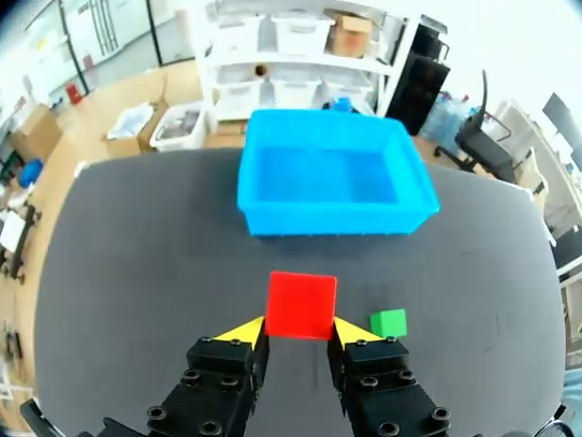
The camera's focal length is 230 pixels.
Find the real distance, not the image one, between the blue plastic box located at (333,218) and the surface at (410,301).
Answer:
15 cm.
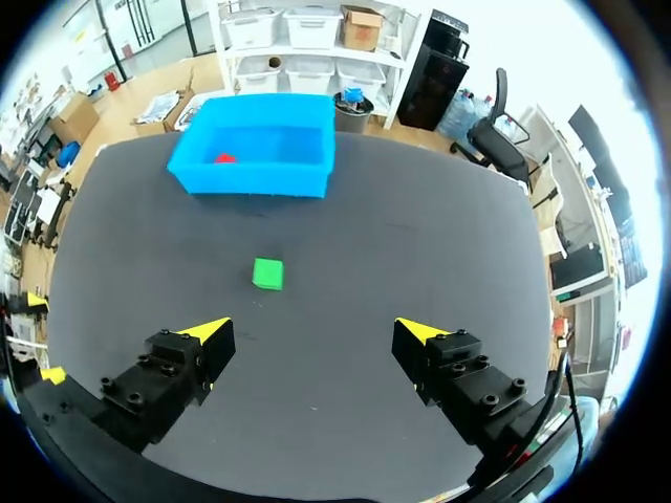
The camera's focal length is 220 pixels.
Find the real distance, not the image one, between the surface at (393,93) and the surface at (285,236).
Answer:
141 cm.
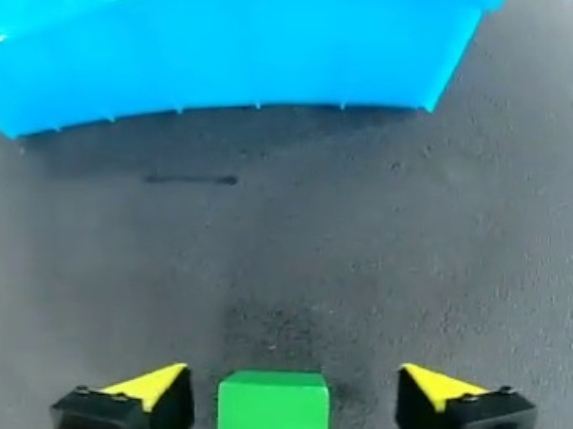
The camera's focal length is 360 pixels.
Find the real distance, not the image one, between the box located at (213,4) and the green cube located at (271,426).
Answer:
12 cm.
